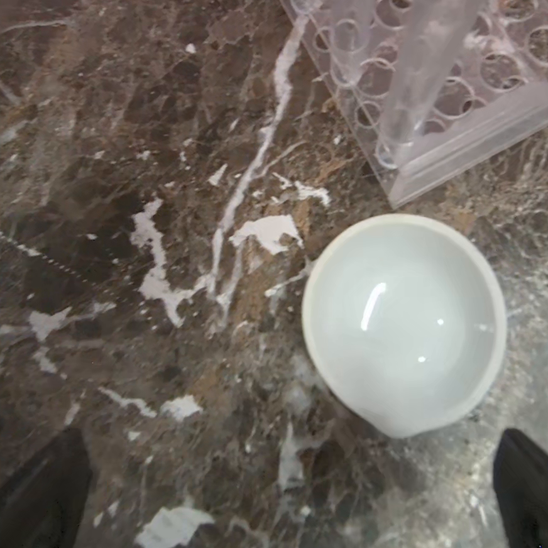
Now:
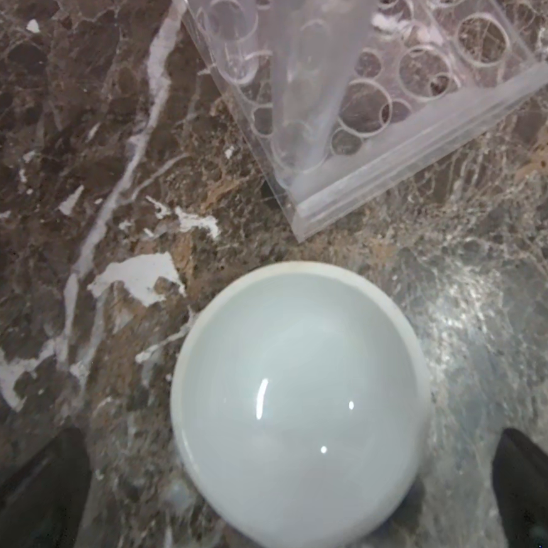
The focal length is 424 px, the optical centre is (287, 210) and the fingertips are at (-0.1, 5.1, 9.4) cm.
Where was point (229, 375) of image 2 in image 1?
[343, 300]
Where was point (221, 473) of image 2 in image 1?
[339, 371]
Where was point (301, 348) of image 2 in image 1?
[400, 282]
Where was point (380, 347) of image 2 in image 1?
[465, 286]
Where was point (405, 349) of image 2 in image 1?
[487, 289]
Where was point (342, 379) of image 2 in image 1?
[433, 308]
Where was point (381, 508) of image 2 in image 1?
[465, 414]
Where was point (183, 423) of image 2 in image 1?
[311, 332]
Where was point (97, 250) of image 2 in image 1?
[237, 212]
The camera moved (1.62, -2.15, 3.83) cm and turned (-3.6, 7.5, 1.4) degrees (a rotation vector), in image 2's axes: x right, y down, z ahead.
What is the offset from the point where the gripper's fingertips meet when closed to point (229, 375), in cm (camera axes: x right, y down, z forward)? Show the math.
In image 1: (343, 300)
Lens distortion: small
Without the rotation = (343, 300) rotated by (3.6, -7.5, -1.4) degrees = (289, 271)
Shift in y = 271 - 375 = -104 px
Pixels from centre = 271 - 210 = 61 px
Depth = (focal length × move down - pixels from centre × move ahead) / shift = (424 × (-2.15) - 61 × 3.83) / (-104) = (-911.6 - 233.63) / (-104) = -1145.23 / (-104) = 11.0 cm
Right of the camera ≈ -1.5 cm
Down from the camera ≈ 4.0 cm
Offset = (right, down, depth) - fingertips = (-1.5, 4.0, 11.0) - (-0.1, 5.1, 9.4) = (-1.4, -1.1, 1.6) cm
Between the fingers? no
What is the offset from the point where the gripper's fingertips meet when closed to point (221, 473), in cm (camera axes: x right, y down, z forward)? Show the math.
In image 1: (339, 371)
Lens distortion: small
Without the rotation = (339, 371) rotated by (3.6, -7.5, -1.4) degrees = (286, 339)
Shift in y = 339 - 473 = -134 px
Pixels from centre = 339 - 210 = 129 px
Depth = (focal length × move down - pixels from centre × move ahead) / shift = (424 × (-2.15) - 129 × 3.83) / (-134) = (-911.6 - 494.07) / (-134) = -1405.67 / (-134) = 10.5 cm
Right of the camera ≈ -1.6 cm
Down from the camera ≈ 6.1 cm
Offset = (right, down, depth) - fingertips = (-1.6, 6.1, 10.5) - (-0.1, 5.1, 9.4) = (-1.5, 1.0, 1.1) cm
Between the fingers? maybe
